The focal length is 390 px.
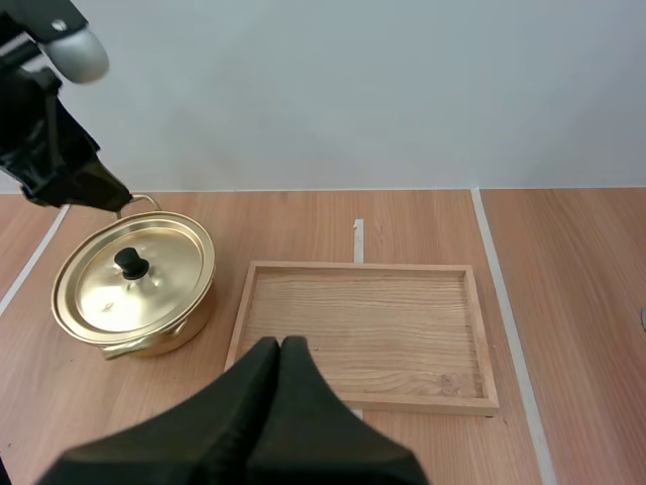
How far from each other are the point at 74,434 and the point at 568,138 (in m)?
0.65

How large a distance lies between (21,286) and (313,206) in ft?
1.31

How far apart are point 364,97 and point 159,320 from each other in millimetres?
333

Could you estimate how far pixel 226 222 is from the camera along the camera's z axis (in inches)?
21.82

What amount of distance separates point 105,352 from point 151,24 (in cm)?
33.5

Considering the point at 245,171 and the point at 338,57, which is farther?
the point at 245,171

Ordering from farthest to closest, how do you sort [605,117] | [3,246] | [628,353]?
1. [3,246]
2. [605,117]
3. [628,353]

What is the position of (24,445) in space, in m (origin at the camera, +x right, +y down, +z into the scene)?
(-0.295, 0.196, 0.383)

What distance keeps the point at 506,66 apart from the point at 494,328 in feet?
0.93

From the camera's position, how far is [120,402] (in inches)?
15.83

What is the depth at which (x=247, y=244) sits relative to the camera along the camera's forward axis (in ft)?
1.73

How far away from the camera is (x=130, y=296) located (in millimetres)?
395

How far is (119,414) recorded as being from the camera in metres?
0.39

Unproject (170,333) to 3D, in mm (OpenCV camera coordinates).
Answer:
(-151, 86, 380)

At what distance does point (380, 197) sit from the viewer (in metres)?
0.56

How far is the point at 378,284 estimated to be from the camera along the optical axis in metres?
0.46

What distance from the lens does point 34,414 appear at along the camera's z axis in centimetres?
40.0

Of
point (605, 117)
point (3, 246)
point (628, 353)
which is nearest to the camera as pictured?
point (628, 353)

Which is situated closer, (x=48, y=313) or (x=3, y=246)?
(x=48, y=313)

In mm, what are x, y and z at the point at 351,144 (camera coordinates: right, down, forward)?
(34, -132, 517)

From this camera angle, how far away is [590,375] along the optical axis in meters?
0.38

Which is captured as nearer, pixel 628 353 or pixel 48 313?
pixel 628 353

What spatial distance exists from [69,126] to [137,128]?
0.796 feet
